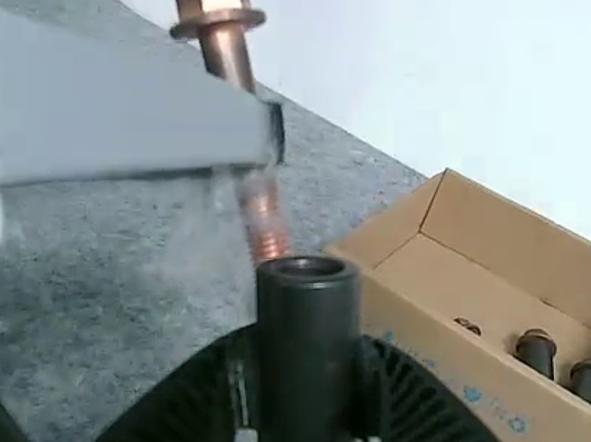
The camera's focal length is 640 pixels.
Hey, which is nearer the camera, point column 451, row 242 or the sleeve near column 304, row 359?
the sleeve near column 304, row 359

